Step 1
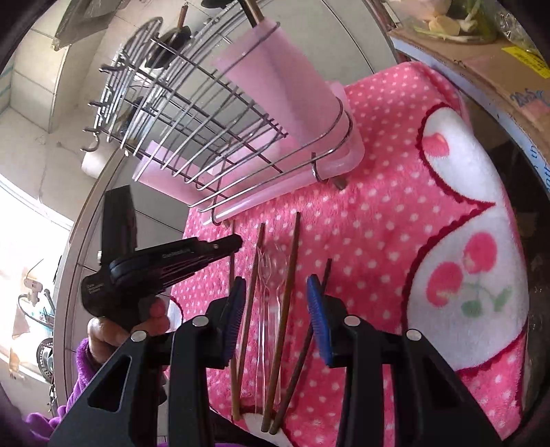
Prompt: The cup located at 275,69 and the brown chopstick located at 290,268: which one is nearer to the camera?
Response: the cup

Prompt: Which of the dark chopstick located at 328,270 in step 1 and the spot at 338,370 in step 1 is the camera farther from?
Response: the dark chopstick located at 328,270 in step 1

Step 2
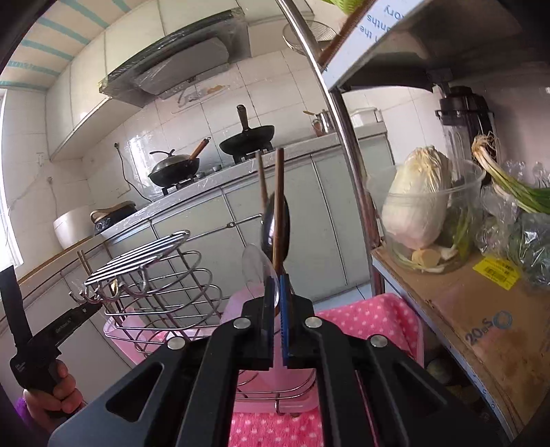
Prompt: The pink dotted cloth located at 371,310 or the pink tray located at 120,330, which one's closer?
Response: the pink tray

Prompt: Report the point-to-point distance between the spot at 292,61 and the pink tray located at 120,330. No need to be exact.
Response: 1.66 m

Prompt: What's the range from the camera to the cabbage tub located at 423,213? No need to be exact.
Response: 0.26 m

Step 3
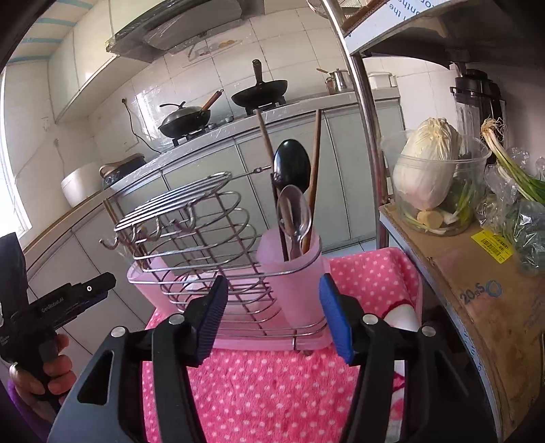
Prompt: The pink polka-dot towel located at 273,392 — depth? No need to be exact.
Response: 0.21 m

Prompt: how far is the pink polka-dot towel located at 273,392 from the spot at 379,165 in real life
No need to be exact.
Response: 0.47 m

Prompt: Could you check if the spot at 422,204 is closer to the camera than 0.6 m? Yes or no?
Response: yes

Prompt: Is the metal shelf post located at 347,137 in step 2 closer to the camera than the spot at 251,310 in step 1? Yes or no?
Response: no

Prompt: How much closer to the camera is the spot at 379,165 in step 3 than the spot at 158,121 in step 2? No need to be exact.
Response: 0.83 m

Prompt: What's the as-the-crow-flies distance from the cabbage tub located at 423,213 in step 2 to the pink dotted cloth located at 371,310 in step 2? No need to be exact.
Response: 0.17 m

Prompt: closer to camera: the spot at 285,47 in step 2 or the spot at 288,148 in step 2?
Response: the spot at 288,148 in step 2

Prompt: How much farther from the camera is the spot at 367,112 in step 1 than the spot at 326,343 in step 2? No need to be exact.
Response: 0.15 m

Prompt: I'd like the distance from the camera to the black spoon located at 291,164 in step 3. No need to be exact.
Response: 0.18 m

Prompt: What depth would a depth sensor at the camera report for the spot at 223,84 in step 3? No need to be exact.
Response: 1.16 m

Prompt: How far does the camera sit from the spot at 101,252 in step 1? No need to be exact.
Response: 0.14 m

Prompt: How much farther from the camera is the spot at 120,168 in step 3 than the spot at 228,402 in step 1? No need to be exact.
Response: 0.72 m

